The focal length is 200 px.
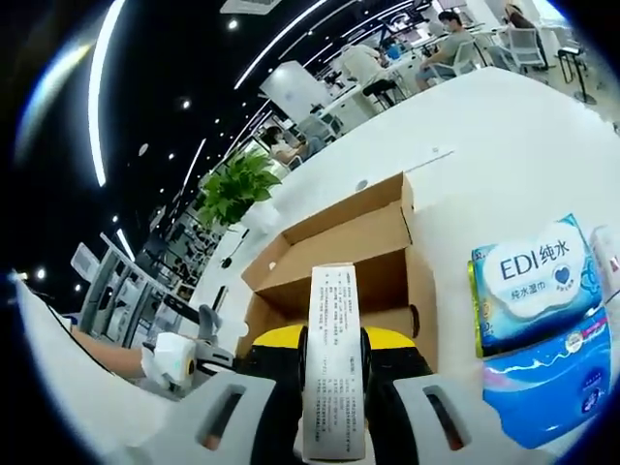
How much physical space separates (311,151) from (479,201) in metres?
2.855

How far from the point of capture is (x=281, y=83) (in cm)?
428.6

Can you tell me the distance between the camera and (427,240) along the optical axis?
27.6 centimetres

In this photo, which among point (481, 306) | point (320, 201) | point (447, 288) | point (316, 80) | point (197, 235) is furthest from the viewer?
point (197, 235)

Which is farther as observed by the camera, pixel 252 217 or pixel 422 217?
pixel 252 217

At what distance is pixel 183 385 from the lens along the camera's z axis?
159mm

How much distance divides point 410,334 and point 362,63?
2.633 meters

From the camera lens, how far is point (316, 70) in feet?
13.693

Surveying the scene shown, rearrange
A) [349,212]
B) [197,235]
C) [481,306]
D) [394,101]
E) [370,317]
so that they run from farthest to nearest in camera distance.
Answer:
[197,235] → [394,101] → [349,212] → [370,317] → [481,306]

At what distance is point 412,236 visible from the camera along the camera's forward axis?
0.603 feet

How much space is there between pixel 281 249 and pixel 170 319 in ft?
7.202

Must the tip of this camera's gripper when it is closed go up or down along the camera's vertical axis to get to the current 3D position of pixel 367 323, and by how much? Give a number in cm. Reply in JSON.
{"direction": "down", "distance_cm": 6.3}

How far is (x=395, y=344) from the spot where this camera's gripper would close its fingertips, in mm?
50

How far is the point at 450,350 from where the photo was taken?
16.4 cm

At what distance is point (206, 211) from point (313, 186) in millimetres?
434

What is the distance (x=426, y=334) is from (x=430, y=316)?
0.023 metres

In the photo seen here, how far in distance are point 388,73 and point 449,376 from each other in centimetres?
279.6

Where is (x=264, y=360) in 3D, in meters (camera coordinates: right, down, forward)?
(-0.025, 0.051, 0.070)

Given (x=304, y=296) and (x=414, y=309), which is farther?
(x=304, y=296)

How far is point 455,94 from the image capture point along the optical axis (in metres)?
0.467

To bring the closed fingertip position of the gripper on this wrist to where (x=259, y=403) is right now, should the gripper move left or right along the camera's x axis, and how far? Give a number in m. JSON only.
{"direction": "left", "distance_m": 0.032}

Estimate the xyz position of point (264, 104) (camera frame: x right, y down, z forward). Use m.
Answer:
(-1.733, -3.794, 4.761)

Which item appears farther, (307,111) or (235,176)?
(307,111)

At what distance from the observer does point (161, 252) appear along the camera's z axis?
202.5 cm

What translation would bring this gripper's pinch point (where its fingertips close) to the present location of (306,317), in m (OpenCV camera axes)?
(-0.045, 0.087, 0.215)

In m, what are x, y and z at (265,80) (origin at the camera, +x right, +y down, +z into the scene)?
(-1.636, -4.274, 4.218)

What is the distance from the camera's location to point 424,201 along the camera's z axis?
32.5 cm
